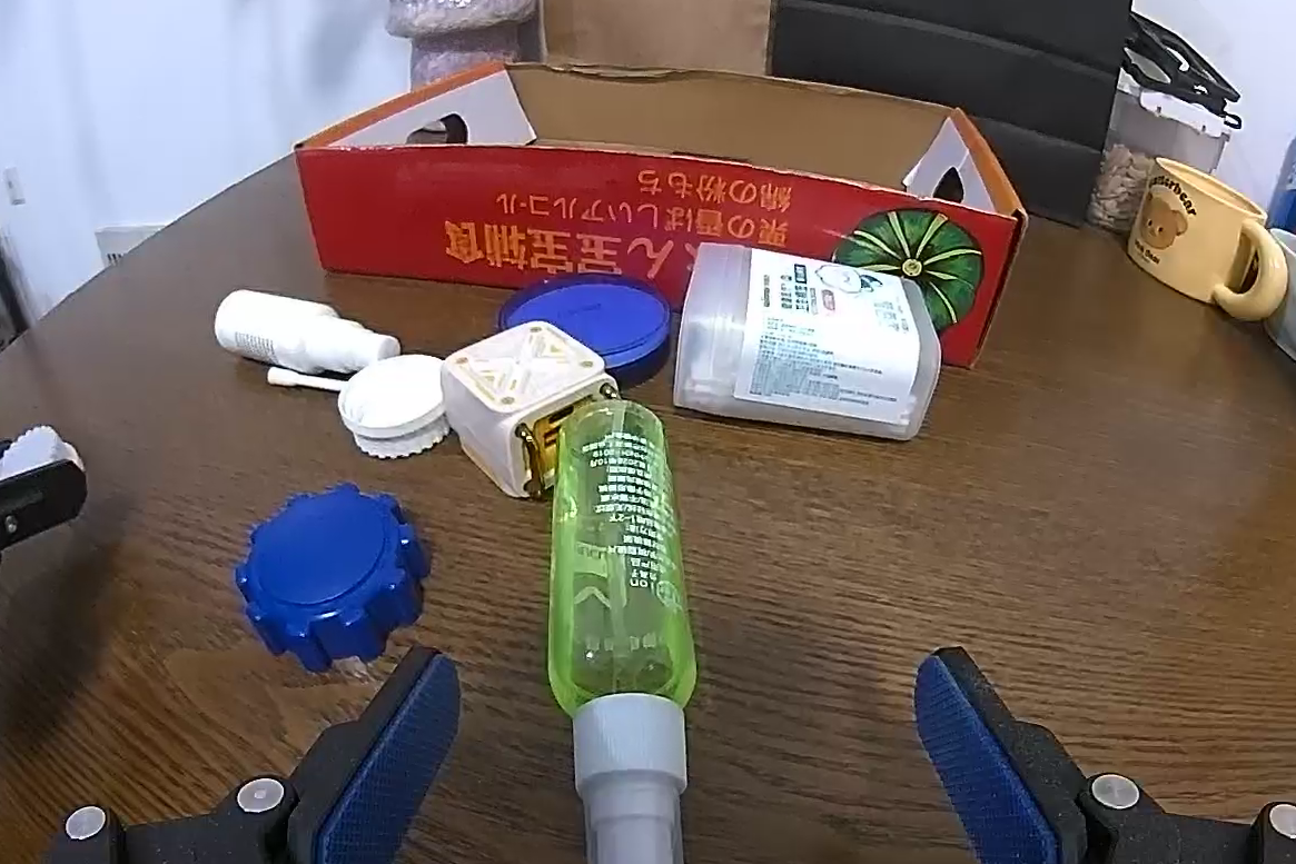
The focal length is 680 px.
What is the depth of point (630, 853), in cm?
10.5
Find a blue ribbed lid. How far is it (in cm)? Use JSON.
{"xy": [330, 577], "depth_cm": 15.2}
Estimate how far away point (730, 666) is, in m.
0.162
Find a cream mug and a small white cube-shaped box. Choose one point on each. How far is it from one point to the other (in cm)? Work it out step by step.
Cream mug: pixel (1196, 236), depth ≈ 34.2 cm
Small white cube-shaped box: pixel (516, 381), depth ≈ 18.9 cm
Difference in the image plane ≈ 40.7 cm
Depth difference = 34.2 − 18.9 = 15.3 cm
Distance = √(difference in the image plane² + depth difference²) = √(40.7² + 15.3²) = 43.5 cm
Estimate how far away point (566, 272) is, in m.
0.280
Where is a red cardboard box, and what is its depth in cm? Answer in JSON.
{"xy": [516, 176], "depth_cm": 25.2}
